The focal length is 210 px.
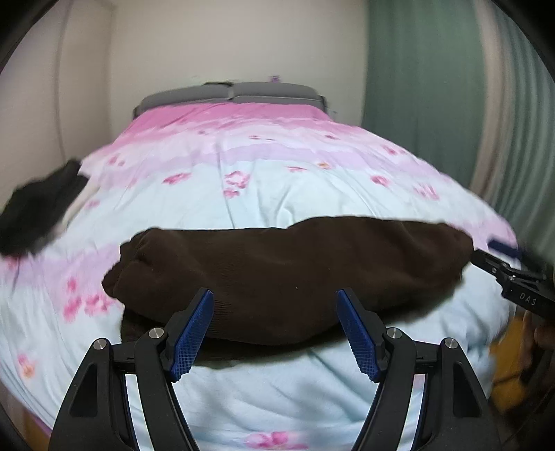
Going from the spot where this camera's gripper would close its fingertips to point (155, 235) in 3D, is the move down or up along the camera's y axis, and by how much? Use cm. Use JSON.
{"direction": "up", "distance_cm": 3.4}

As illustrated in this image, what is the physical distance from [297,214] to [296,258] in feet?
0.491

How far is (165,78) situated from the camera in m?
1.500

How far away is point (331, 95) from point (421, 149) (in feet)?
3.900

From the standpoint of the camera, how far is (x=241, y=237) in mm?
245

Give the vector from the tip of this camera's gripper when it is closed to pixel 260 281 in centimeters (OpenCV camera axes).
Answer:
(-1.3, 0.8, 6.4)

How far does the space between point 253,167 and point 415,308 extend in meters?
0.431

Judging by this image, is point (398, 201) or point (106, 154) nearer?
point (398, 201)

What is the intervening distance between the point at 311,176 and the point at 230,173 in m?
0.183

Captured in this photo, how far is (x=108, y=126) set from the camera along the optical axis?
1520 mm

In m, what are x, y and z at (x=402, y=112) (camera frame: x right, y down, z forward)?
(1.208, -1.160, 1.491)

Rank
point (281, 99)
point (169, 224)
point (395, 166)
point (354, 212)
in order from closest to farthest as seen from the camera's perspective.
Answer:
1. point (169, 224)
2. point (354, 212)
3. point (395, 166)
4. point (281, 99)

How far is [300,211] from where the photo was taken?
37.1 cm

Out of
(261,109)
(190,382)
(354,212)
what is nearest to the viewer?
(190,382)

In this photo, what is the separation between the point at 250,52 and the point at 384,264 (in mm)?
2360

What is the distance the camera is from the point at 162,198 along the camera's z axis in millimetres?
371

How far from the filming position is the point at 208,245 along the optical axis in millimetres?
212

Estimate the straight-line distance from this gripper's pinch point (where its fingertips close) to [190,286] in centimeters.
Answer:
7.5

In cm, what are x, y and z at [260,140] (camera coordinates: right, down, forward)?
(-4.6, -31.1, 64.8)

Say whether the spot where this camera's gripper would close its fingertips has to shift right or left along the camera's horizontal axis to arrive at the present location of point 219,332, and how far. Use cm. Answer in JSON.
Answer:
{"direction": "left", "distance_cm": 4.7}

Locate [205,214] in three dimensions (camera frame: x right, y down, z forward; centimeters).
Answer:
(-12.0, -3.5, 35.5)

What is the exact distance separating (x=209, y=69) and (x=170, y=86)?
1.416ft

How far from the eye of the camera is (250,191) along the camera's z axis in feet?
1.359

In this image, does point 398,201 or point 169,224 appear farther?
point 398,201

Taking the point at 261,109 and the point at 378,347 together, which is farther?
the point at 261,109

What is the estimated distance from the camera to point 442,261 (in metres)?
0.226

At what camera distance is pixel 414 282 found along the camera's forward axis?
8.17 inches
